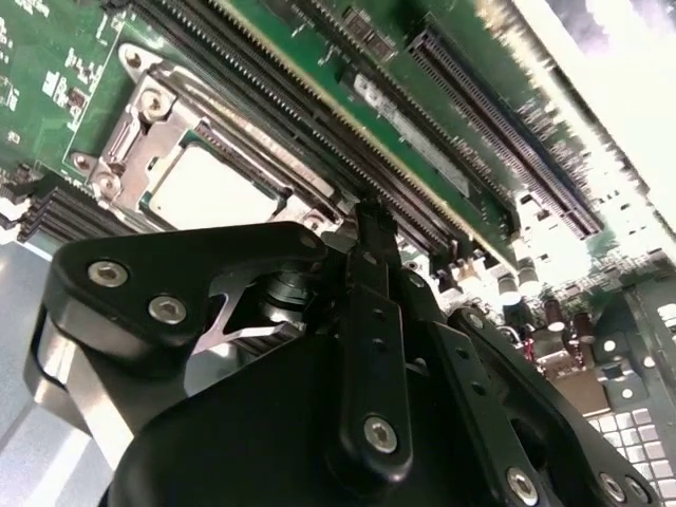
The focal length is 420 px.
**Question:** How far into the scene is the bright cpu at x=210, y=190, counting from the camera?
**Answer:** 15.6 cm

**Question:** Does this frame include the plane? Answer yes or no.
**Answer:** no

